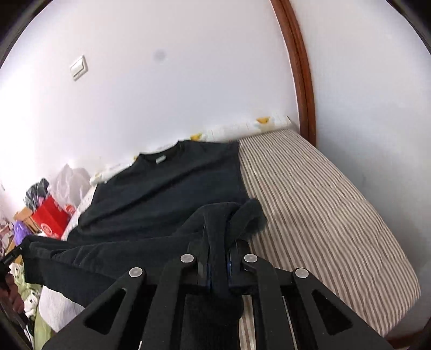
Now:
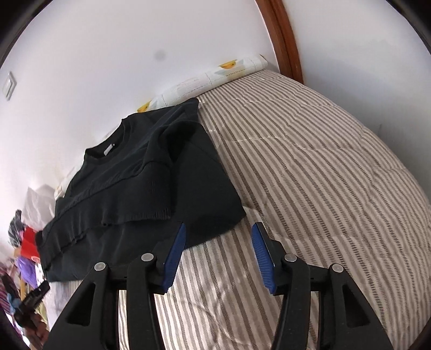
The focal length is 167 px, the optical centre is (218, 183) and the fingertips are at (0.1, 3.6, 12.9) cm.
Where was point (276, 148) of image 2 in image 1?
[284, 182]
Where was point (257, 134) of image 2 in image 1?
[275, 172]
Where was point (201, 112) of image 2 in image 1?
[240, 152]
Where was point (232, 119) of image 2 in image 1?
[260, 161]
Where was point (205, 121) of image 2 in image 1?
[242, 159]
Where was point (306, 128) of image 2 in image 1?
[305, 173]
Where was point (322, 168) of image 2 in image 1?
[308, 195]
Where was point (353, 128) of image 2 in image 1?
[336, 177]
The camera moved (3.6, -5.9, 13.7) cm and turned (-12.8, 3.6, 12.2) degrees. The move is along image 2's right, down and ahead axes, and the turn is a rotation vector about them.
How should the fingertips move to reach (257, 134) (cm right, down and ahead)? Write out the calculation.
In image 1: (275, 172)
Lens distortion: too large to triangulate
Depth ~ 21.8 cm
Right of the camera ~ 5.3 cm
Down from the camera ~ -6.7 cm
Offset = (right, down, depth) - fingertips = (5.3, -6.7, 21.8) - (0.1, 3.6, 12.9) = (5.2, -10.3, 8.9) cm
Would the fingertips close on that exact spot? no
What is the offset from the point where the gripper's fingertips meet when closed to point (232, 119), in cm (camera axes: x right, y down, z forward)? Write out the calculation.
In image 1: (260, 161)
Lens distortion: too large to triangulate
Depth ~ 25.7 cm
Right of the camera ~ 2.2 cm
Down from the camera ~ -10.2 cm
Offset = (right, down, depth) - fingertips = (2.2, -10.2, 25.7) - (0.1, 3.6, 12.9) = (2.1, -13.8, 12.8) cm
Would the fingertips close on that exact spot? no
